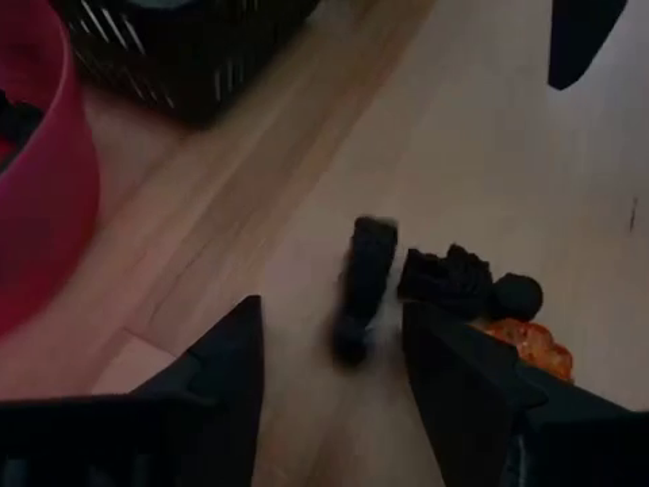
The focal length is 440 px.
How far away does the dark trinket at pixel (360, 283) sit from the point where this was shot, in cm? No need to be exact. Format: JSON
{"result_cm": 11}
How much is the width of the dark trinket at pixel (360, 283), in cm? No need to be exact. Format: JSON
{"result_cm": 1}
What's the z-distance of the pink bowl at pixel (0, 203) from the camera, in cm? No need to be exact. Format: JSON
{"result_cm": 9}
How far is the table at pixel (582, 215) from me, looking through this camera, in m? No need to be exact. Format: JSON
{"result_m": 0.13}
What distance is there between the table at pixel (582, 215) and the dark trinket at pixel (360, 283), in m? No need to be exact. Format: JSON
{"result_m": 0.08}
